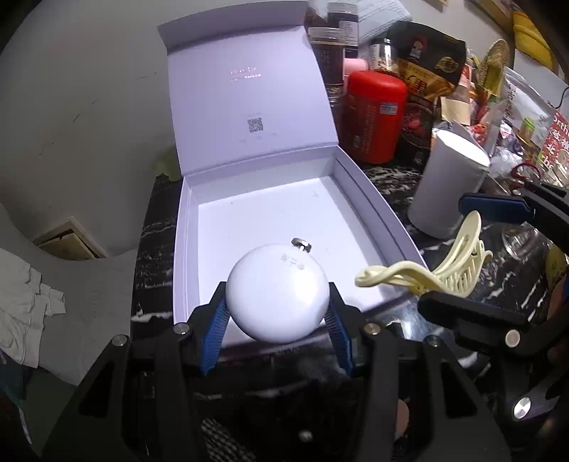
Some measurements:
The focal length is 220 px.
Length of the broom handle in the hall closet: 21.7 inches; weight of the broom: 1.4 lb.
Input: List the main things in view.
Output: Open box, round white object, red-lidded container, jars, bags, white cup-like container, black gripper, speckled counter
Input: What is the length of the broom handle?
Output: 21.7 inches
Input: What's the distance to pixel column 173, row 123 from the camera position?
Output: It's roughly 25.3 cm from the lens.
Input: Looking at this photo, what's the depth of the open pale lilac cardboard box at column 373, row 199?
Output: 23.4 cm or so.
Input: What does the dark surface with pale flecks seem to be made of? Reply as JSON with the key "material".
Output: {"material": "speckled stone, such as granite"}
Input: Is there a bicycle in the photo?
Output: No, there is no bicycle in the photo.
